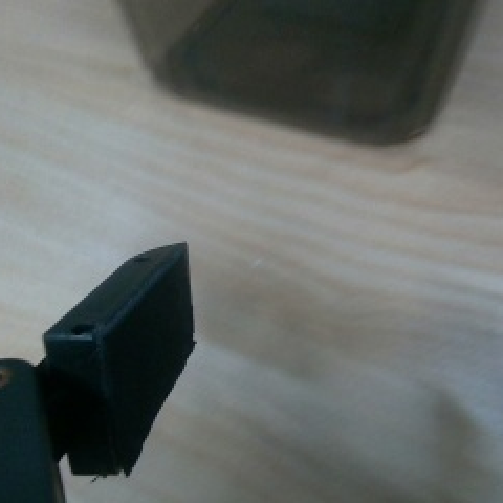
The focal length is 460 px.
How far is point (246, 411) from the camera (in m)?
0.12
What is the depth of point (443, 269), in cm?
14.2
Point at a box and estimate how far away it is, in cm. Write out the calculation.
Location: (313, 63)
Edges: (154, 72), (453, 72)
Size in pixels = 453 − 154 = 299 px
Actual size ≈ 13.2 cm
Depth = focal length × actual size ÷ size in pixels = 460 × 13.2 ÷ 299 = 20.3 cm
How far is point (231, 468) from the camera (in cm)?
10.8
